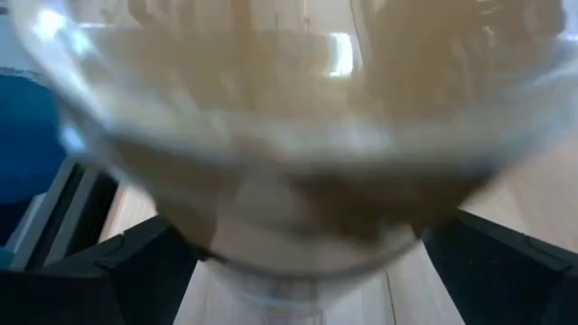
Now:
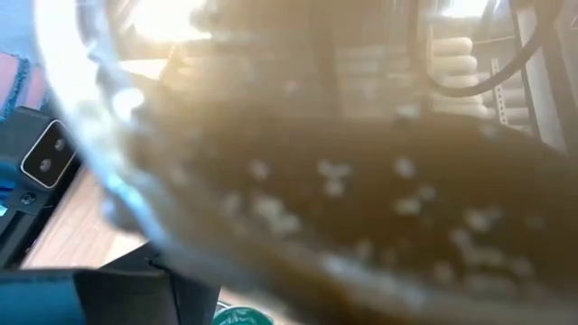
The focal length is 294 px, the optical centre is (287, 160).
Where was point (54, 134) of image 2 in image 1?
out of view
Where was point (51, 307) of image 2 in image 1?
on the gripper
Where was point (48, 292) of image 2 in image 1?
on the gripper
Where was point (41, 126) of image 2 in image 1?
out of view
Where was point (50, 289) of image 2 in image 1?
on the gripper
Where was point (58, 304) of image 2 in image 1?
on the gripper
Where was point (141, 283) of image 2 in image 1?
on the gripper
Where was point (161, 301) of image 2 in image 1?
on the gripper
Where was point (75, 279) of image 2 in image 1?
on the gripper
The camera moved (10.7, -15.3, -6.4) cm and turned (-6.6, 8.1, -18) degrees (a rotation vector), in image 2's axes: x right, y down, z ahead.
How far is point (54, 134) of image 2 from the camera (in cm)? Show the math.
Same point in image 1: out of view, so can't triangulate
Depth by eye ≈ 21.0 cm
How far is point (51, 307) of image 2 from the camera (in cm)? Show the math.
Same point in image 1: it moves with the camera, so can't triangulate
Depth by eye ≈ 3.5 cm
